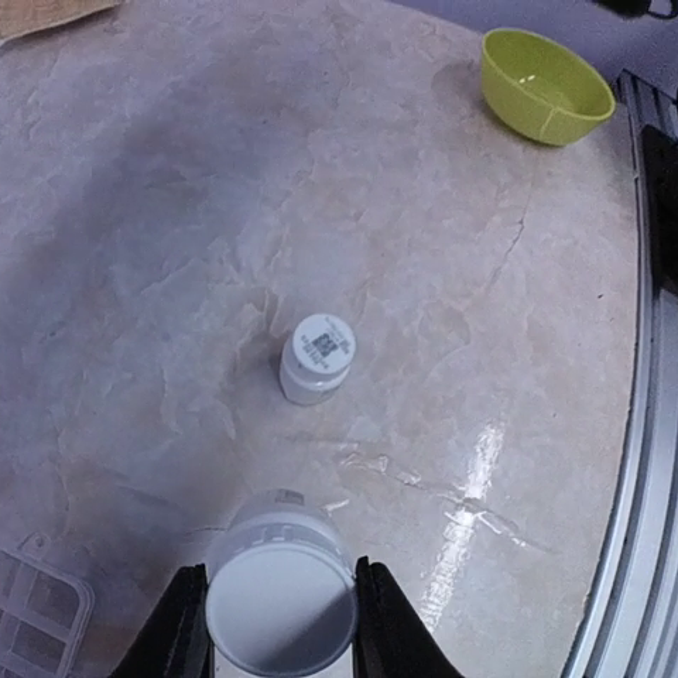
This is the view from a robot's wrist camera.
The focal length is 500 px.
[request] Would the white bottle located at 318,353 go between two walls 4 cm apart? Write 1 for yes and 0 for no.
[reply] 1
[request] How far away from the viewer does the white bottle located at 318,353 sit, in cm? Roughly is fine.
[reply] 19
